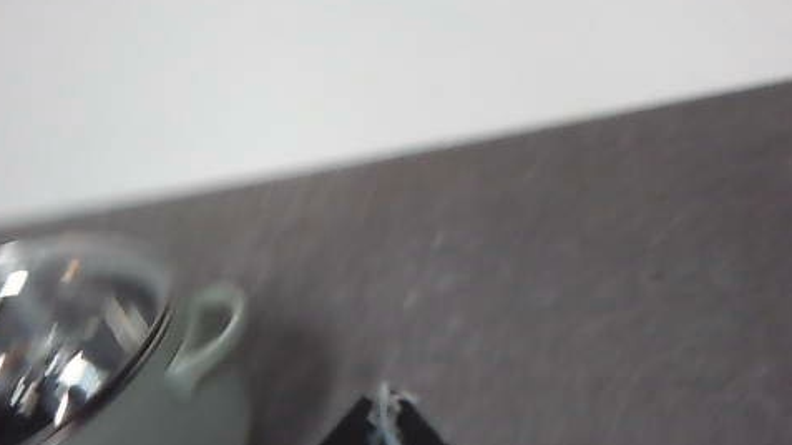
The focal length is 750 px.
sensor-to-pot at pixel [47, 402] distance - 0.51 m
left or right from the fingertips to the pot - left
